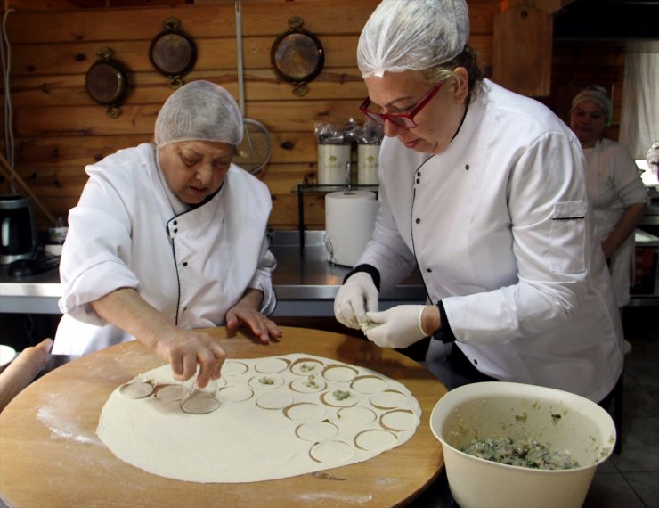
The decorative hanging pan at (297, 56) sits 110.0 in from the camera.
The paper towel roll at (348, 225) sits 103.7 in from the camera.
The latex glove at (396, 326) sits 65.4 in from the camera.
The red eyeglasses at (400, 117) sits 62.5 in from the camera.
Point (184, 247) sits 75.8 in from the camera.
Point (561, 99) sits 133.0 in from the camera.
